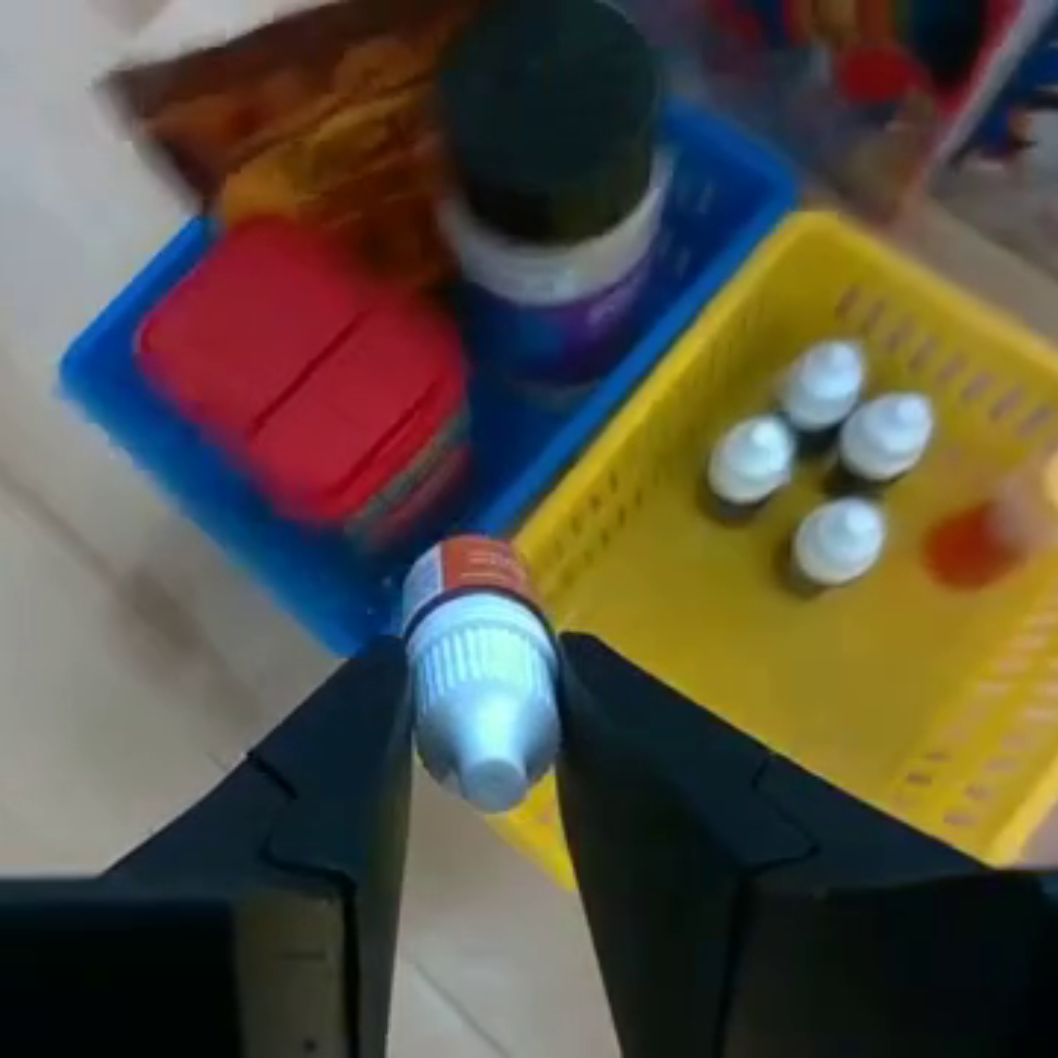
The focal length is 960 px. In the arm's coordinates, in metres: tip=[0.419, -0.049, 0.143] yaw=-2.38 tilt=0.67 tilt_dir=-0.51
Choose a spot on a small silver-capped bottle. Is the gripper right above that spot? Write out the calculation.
Small silver-capped bottle: at (477, 683)
Going straight down, the gripper lands at: (502, 687)
Offset right in the picture ≈ -0.001 m
Offset up in the picture ≈ -0.001 m
Picture right, in the arm's axes = (cos(yaw), sin(yaw)) = (cos(-2.38), sin(-2.38)) = (-0.724, -0.690)
Picture up, in the arm's axes = (-sin(yaw), cos(yaw)) = (0.690, -0.724)
Move = offset right × picture right + offset up × picture up = -0.001 × (-0.724, -0.690) + (-0.001) × (0.690, -0.724) = (0.000, 0.001) m
Goal = tip + move = (0.419, -0.049) + (0.000, 0.001) = (0.419, -0.048) m
Distance to move = √(0.000² + 0.001²) = 0.001 m
Lined up (within 0.02 m)? 0.001 < 0.02, so yes
